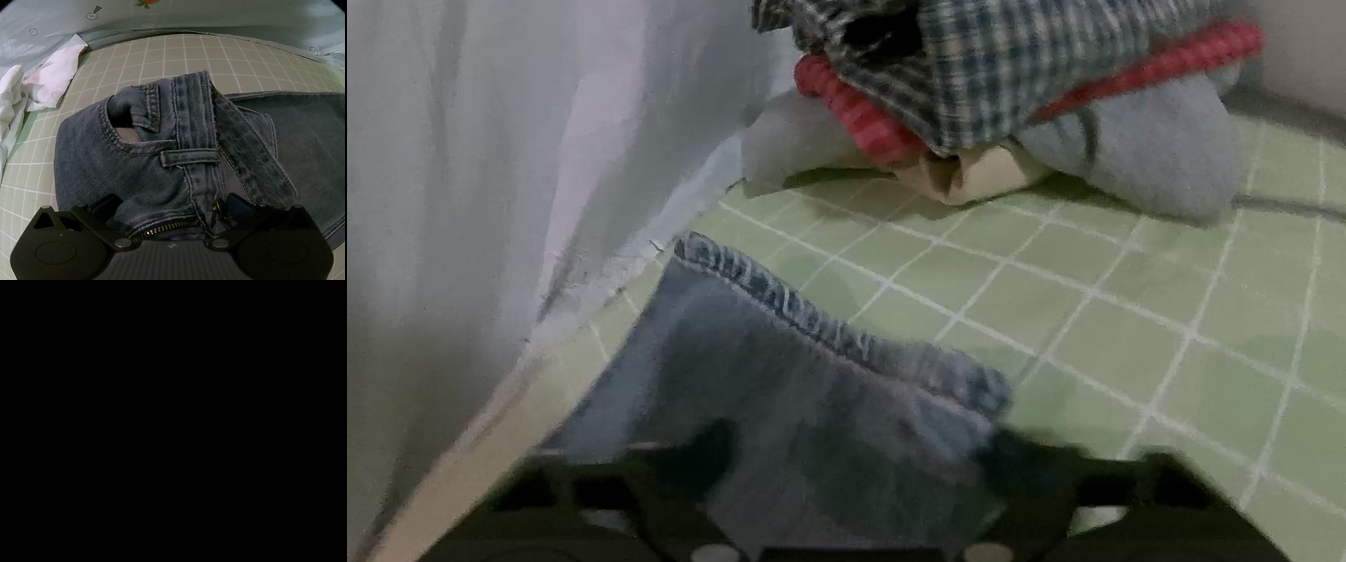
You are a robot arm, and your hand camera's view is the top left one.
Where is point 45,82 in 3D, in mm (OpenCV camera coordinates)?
(-294, -144, 284)

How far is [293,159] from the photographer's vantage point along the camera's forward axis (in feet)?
0.535

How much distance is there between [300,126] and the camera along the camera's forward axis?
18.5 cm

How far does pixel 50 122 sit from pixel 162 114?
23.3cm

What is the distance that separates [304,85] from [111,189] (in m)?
0.362

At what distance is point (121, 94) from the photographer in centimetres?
15.5

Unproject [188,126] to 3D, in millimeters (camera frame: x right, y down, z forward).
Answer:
(14, -12, 144)

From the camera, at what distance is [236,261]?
43 millimetres

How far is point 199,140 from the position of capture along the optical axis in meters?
0.141

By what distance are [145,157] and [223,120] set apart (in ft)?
0.277

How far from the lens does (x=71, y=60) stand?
305 millimetres

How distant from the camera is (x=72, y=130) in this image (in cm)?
15.6

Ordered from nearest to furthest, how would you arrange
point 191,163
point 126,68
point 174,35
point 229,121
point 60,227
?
point 60,227 → point 191,163 → point 229,121 → point 126,68 → point 174,35

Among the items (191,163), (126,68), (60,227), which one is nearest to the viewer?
(60,227)

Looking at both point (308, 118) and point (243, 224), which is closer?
point (243, 224)

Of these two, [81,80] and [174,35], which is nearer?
[81,80]

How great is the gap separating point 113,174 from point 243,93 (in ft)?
0.682

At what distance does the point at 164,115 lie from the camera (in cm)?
14.8

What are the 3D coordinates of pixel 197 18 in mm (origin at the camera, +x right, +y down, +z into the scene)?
(53, -267, 284)

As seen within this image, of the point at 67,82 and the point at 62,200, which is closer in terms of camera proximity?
the point at 62,200

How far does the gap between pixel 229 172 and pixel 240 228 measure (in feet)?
0.316

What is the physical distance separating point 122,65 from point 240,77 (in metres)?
0.217

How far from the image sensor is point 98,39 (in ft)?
1.110
